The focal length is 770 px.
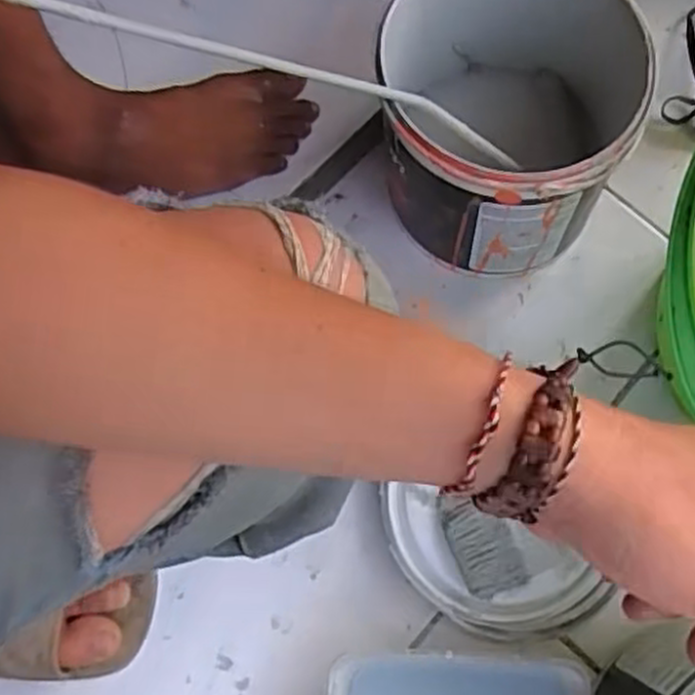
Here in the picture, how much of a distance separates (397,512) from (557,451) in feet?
1.14

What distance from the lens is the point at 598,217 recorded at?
0.64 metres

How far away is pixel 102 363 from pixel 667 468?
17.2 cm

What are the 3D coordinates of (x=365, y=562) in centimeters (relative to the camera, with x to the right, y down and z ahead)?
(1.8, 15.1, 57.2)

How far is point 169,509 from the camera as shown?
0.31m

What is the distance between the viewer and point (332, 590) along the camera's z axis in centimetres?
57.3

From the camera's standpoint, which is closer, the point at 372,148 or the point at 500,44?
the point at 500,44

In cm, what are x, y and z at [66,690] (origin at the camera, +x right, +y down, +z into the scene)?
(-18.1, 22.8, 58.1)

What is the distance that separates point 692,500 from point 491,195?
302 millimetres

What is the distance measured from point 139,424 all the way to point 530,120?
510 millimetres

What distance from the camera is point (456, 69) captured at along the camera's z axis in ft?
2.07

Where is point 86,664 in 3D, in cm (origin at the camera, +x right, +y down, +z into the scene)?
(-16.5, 20.6, 56.5)

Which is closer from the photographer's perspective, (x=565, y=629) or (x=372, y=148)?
(x=565, y=629)

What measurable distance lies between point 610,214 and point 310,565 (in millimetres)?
371

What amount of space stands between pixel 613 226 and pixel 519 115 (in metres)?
0.13

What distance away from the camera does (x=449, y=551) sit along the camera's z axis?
54.1cm

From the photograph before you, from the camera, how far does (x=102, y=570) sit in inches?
12.88

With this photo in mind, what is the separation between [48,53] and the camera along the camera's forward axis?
0.54 meters

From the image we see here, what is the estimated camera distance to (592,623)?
555 mm

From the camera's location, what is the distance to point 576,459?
218 millimetres
